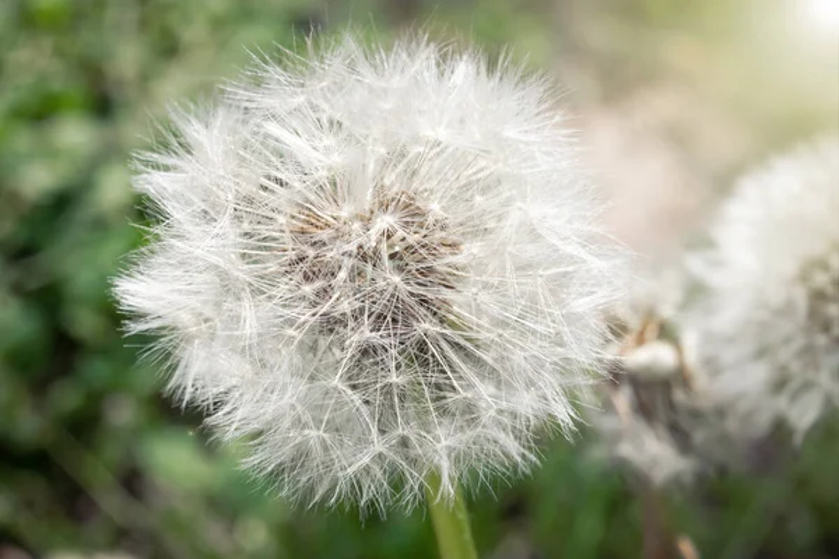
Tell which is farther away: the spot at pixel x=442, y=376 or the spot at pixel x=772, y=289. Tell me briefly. Looks like the spot at pixel x=772, y=289.
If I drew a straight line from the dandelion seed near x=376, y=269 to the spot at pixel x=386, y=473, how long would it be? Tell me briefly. Estimated: 0.8 inches.
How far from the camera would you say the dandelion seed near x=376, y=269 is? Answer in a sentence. The dandelion seed near x=376, y=269 sits about 6.3 inches away.
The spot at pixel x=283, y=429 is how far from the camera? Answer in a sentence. That's 6.2 inches.
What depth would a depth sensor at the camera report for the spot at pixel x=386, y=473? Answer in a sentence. Its depth is about 6.2 inches.
